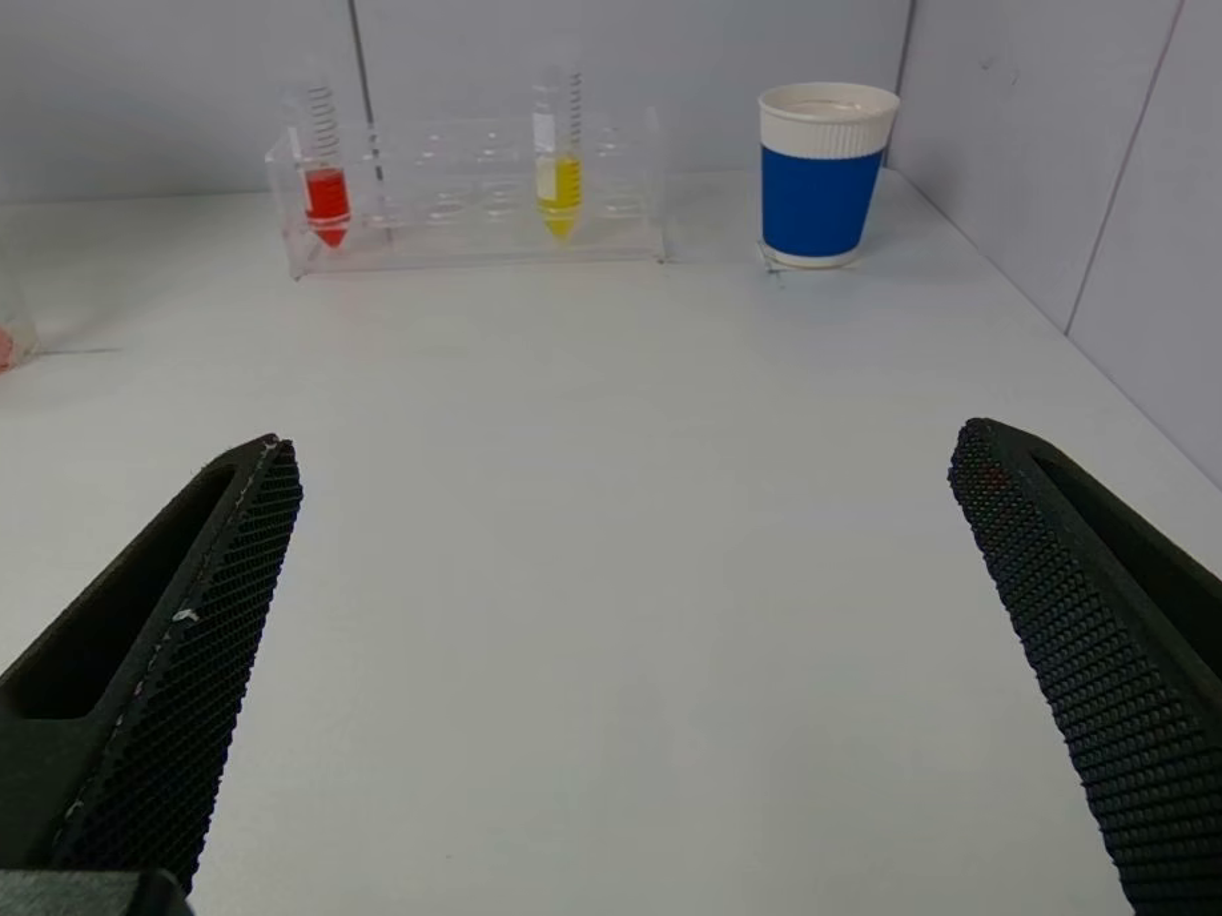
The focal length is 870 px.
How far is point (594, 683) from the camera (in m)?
0.278
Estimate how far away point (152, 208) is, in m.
0.674
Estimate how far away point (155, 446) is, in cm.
40.1
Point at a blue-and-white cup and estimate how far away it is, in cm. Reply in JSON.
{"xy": [827, 121], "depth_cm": 46.3}
